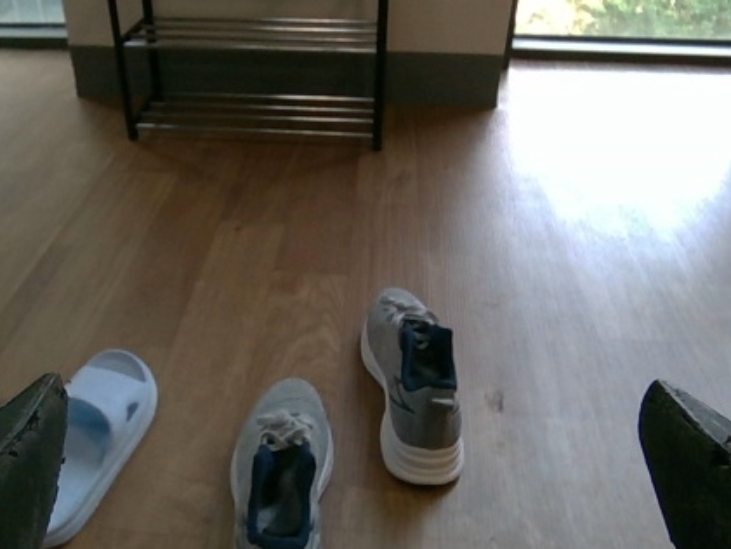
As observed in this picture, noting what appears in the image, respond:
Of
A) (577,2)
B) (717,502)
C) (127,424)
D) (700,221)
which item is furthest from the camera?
(577,2)

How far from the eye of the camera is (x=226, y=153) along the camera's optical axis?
1339mm

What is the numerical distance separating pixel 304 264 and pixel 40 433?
3.088 ft

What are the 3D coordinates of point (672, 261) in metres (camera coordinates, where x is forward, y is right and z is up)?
(1.074, 0.455, 0.021)

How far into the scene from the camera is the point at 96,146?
53.17 inches

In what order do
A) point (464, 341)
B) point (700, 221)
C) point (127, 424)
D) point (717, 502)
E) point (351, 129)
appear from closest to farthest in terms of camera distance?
point (717, 502) < point (127, 424) < point (464, 341) < point (700, 221) < point (351, 129)

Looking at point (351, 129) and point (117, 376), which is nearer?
point (117, 376)

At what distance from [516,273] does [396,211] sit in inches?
9.51

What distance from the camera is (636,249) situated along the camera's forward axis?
3.598 ft

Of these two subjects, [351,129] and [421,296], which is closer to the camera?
[421,296]

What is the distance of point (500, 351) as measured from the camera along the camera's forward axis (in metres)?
0.88

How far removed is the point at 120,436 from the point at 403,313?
327 millimetres

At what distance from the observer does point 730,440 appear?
9.0 centimetres

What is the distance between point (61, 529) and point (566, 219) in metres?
0.88

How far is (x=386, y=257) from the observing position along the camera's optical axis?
1.05 m

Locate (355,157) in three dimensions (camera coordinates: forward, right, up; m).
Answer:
(1.346, -0.021, 0.229)

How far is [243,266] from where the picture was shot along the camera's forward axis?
1.01 m

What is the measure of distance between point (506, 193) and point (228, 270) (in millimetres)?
521

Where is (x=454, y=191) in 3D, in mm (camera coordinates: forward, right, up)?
(1235, 154, 146)

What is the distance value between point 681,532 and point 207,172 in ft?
4.05

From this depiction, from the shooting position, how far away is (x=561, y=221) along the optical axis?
1160 mm

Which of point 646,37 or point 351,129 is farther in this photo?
point 646,37

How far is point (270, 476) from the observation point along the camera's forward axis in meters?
0.57
